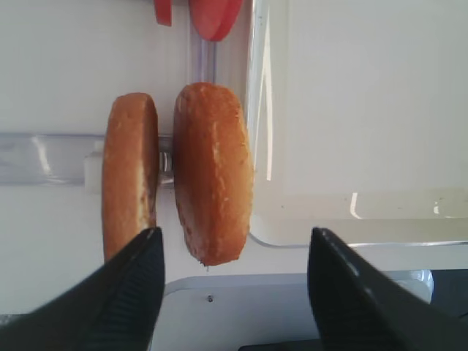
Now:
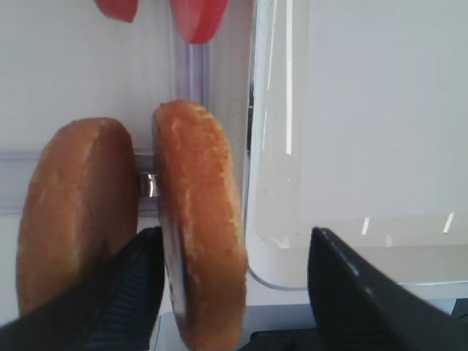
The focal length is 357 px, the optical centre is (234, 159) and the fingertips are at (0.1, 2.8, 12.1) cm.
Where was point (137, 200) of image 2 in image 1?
[157, 172]
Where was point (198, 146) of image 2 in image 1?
[219, 100]
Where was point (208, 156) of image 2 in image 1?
[226, 106]
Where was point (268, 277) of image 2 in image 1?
[262, 236]
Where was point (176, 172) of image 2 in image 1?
[205, 116]
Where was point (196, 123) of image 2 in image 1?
[217, 89]
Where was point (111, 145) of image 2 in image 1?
[150, 115]
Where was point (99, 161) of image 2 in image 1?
[147, 118]
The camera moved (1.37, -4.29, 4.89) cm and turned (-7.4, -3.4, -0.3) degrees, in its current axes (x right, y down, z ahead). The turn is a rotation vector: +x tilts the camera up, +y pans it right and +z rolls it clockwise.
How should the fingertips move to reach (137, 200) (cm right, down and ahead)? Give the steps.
Same point in image 1: (157, 172)
Lens distortion: small
With the camera's turn undone = (157, 172) rotated by (7.4, 3.4, 0.3) degrees = (179, 126)
Parallax in y = 126 - 200 = -74 px
Pixels from centre = 126 - 159 = -33 px
Depth = (focal length * move down - pixels from centre * move ahead) / parallax = (357 * (-4.29) - (-33) * 4.89) / (-74) = (-1531.53 - (-161.37)) / (-74) = -1370.16 / (-74) = 18.5 cm
Right of the camera = (x - centre x) * depth / focal length = (137 - 234) * 18.5 / 357 = -5.0 cm
Down from the camera = (y - centre y) * depth / focal length = (200 - 159) * 18.5 / 357 = 2.1 cm
From the fingertips = (right, down, depth) - fingertips = (-5.0, 2.1, 18.5) - (0.1, 2.8, 12.1) = (-5.1, -0.7, 6.4) cm
Between the fingers? no
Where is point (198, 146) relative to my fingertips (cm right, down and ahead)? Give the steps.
Same point in image 1: (219, 100)
Lens distortion: small
With the camera's turn undone = (219, 100) rotated by (7.4, 3.4, 0.3) degrees = (241, 51)
Parallax in y = 51 - 146 = -95 px
Pixels from centre = 51 - 159 = -108 px
Depth = (focal length * move down - pixels from centre * move ahead) / parallax = (357 * (-4.29) - (-108) * 4.89) / (-95) = (-1531.53 - (-528.12)) / (-95) = -1003.41 / (-95) = 10.6 cm
Right of the camera = (x - centre x) * depth / focal length = (198 - 234) * 10.6 / 357 = -1.1 cm
Down from the camera = (y - centre y) * depth / focal length = (146 - 159) * 10.6 / 357 = -0.4 cm
From the fingertips = (right, down, depth) - fingertips = (-1.1, -0.4, 10.6) - (0.1, 2.8, 12.1) = (-1.2, -3.2, -1.5) cm
Between the fingers? no
